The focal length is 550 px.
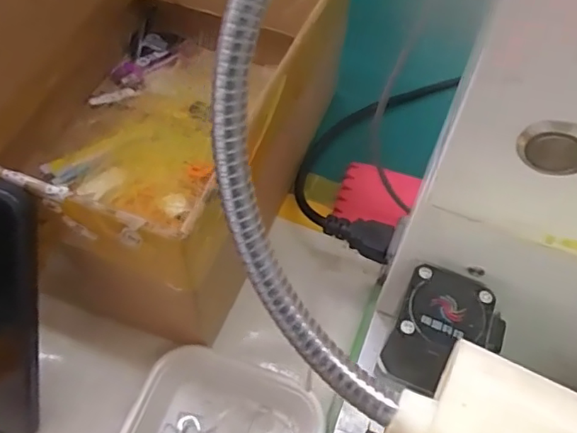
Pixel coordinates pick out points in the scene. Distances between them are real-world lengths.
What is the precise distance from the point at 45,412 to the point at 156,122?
216mm

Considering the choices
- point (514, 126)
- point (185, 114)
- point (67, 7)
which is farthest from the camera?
point (185, 114)

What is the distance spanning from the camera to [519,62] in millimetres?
136

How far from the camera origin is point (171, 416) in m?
0.338

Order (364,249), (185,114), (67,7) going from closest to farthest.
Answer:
(364,249) < (67,7) < (185,114)

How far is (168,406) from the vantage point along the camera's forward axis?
0.340 meters

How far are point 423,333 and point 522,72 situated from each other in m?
0.148

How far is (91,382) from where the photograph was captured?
1.166ft

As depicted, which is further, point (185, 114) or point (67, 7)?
point (185, 114)

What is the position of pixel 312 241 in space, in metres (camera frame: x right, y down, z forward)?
(0.018, 0.017, 0.405)

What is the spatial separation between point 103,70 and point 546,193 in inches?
15.72

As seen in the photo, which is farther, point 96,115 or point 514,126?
point 96,115

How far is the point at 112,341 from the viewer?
14.48 inches

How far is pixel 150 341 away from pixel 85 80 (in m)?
0.224

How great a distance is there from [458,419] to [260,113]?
8.39 inches

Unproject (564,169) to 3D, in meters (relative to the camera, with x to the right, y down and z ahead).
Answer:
(0.079, -0.014, 0.154)

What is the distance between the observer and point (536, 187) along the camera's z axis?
167 millimetres

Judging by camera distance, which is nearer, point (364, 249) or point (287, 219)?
point (364, 249)

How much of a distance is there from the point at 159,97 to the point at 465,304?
306 millimetres

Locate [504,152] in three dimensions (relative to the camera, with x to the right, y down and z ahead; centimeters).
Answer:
(6.4, -1.9, 16.0)

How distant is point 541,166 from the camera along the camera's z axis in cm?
15.6

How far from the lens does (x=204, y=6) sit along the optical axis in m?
0.453

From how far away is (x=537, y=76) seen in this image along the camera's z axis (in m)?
0.136
